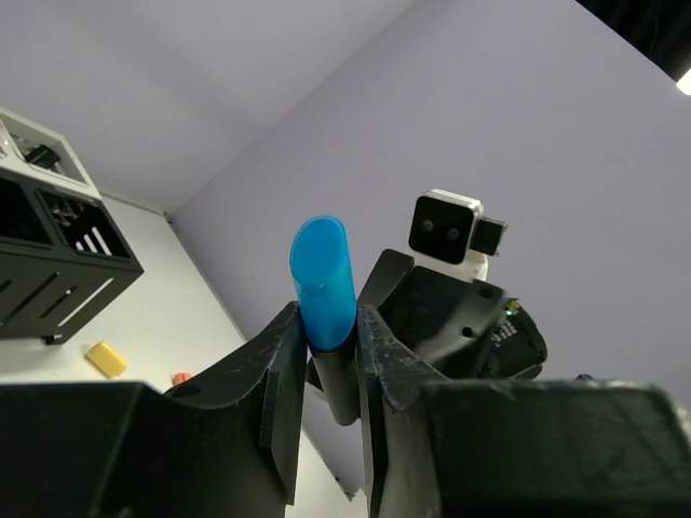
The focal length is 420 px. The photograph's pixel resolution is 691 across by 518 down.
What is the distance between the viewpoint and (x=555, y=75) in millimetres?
811

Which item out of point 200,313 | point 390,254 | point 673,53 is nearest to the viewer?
point 390,254

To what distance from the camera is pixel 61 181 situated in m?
0.427

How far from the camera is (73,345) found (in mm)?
474

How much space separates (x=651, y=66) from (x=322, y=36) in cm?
61.8

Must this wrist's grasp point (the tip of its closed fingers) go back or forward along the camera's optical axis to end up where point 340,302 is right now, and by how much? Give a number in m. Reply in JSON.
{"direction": "back", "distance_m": 0.032}

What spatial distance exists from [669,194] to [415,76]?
1.733 ft

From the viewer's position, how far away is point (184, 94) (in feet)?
2.410

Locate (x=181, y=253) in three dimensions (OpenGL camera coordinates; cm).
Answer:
(-34.5, 2.5, -87.3)

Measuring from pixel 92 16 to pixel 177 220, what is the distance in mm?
498

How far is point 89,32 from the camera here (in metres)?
0.557

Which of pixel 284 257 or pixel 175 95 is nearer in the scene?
pixel 175 95

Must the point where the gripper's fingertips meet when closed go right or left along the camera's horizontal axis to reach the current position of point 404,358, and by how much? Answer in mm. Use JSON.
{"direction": "right", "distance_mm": 18}

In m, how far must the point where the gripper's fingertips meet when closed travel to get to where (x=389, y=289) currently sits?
0.103

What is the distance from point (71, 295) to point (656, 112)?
0.948 m

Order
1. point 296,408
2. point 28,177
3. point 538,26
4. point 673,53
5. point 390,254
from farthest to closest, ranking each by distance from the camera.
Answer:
point 673,53, point 538,26, point 28,177, point 390,254, point 296,408

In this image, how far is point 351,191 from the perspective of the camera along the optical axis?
0.889 m

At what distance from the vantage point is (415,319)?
24.6cm

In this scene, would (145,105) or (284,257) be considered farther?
(284,257)

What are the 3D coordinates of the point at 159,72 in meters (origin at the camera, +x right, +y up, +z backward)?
(-0.303, 0.307, -0.668)

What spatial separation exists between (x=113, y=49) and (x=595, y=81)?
0.826 meters

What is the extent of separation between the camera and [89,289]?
40.9cm

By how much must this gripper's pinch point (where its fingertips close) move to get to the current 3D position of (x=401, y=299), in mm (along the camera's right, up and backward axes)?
(37, -5, -106)

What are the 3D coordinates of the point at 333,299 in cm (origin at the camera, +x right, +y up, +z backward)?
(-0.4, -0.9, -11.4)

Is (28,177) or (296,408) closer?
(296,408)

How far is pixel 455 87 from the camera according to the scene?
85.9 cm

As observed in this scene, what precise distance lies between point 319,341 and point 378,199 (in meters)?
0.770
